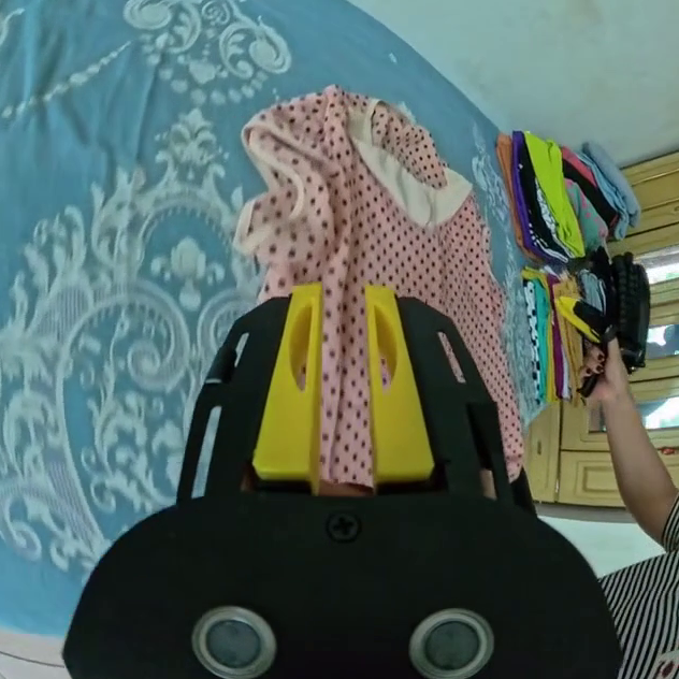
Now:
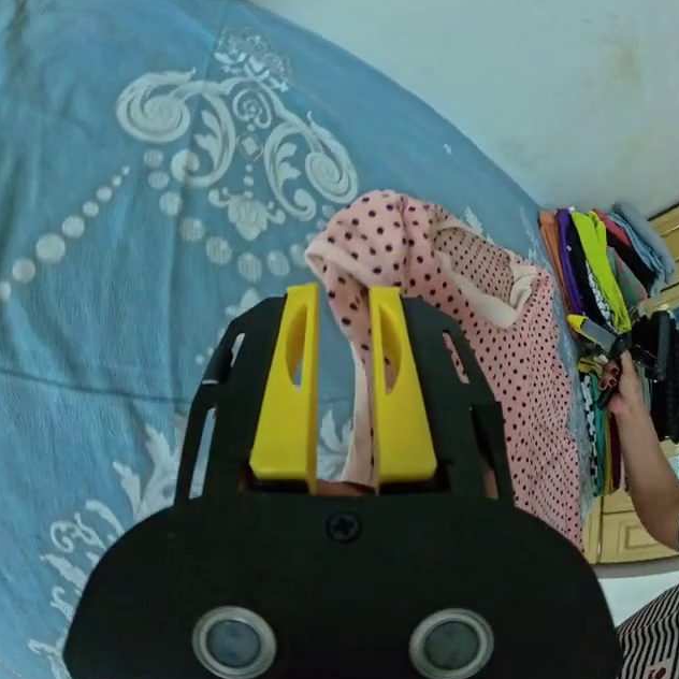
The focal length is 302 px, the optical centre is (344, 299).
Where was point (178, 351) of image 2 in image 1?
[145, 132]
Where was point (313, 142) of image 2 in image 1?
[259, 34]
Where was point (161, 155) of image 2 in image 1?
[150, 36]
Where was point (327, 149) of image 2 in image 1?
[269, 40]
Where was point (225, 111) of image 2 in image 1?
[195, 13]
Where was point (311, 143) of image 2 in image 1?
[257, 35]
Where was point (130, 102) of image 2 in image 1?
[132, 7]
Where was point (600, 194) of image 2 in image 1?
[565, 131]
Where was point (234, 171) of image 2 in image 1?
[197, 46]
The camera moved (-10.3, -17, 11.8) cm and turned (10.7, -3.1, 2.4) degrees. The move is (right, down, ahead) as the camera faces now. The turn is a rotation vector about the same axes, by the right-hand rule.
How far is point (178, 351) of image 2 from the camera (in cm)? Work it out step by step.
Same point in image 1: (145, 132)
Lens distortion: too large to triangulate
Estimated depth: about 20.2 cm
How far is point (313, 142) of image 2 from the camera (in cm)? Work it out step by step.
Same point in image 1: (259, 34)
Lens distortion: too large to triangulate
Estimated depth: about 36.8 cm
